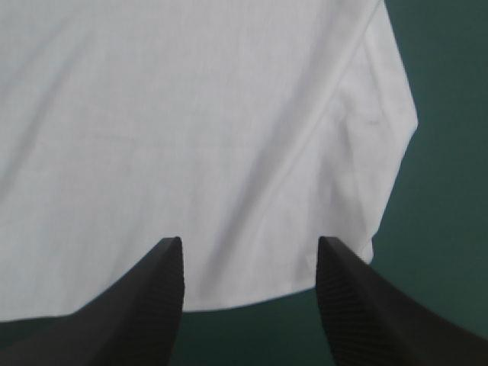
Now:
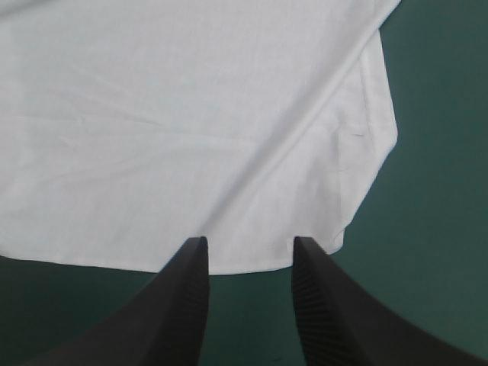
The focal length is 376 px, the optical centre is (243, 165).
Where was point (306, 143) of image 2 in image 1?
[312, 143]
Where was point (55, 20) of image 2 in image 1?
out of view
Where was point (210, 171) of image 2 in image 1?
[208, 192]
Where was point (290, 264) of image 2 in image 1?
[313, 283]
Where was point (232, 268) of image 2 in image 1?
[249, 296]
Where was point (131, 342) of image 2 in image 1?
on the gripper
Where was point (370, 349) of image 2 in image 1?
on the gripper
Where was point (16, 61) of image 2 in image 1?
out of view
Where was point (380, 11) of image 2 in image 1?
out of view
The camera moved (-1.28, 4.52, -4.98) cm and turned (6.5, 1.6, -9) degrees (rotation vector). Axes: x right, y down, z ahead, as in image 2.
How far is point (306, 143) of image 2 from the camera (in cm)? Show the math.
In image 1: (312, 143)
Lens distortion: small
Corrected for the turn = (312, 143) rotated by (-6.5, -1.6, 9) degrees = (301, 196)
Disparity in y = 196 - 143 = 53 px
Pixels from centre = 196 - 165 = 31 px
Depth = (focal length * move down - pixels from centre * move ahead) / disparity = (376 * 4.52 - 31 * (-4.98)) / 53 = (1699.52 - (-154.38)) / 53 = 1853.9 / 53 = 35.0 cm
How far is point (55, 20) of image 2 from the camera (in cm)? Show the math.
In image 1: out of view, so can't triangulate
Depth by eye ≈ 38.2 cm
